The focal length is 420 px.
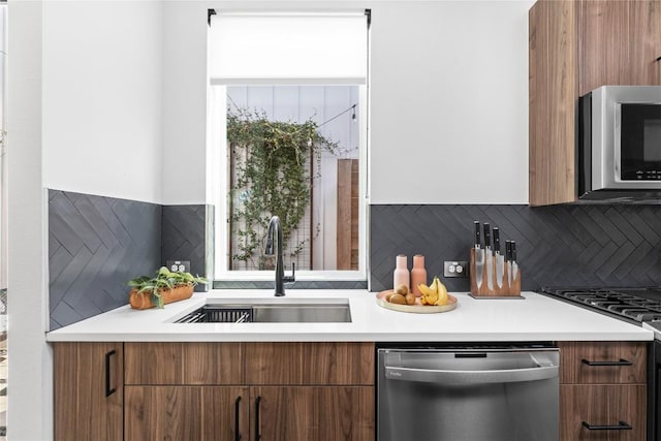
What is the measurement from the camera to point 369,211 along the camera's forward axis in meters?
2.21

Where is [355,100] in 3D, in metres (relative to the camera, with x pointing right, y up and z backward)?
(0.14, 0.68, -2.37)

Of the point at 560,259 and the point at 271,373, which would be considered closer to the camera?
the point at 271,373

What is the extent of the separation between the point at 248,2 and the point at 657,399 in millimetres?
2441

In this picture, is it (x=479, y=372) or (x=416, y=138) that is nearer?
(x=479, y=372)

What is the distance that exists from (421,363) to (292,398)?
45 cm

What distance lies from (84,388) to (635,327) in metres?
1.87

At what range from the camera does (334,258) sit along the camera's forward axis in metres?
2.39

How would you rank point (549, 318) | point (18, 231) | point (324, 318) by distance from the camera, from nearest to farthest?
point (18, 231), point (549, 318), point (324, 318)

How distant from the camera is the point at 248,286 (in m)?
2.26

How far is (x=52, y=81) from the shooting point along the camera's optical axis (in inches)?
53.7

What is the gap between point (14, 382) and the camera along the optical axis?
1.32 metres

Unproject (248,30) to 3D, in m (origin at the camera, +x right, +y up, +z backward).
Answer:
(-0.44, 1.03, -2.25)

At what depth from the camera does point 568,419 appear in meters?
1.42

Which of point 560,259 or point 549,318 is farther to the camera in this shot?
point 560,259

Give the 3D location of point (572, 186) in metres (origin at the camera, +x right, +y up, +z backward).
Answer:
(1.03, 0.14, -1.77)

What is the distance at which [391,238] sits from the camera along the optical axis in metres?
2.20

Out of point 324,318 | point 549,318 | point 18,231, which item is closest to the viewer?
point 18,231

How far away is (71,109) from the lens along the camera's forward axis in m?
1.46

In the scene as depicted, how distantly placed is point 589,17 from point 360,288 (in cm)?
162

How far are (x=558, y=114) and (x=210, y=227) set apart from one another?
5.94ft

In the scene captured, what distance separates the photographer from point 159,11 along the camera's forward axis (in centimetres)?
217

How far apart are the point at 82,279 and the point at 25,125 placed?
55 centimetres
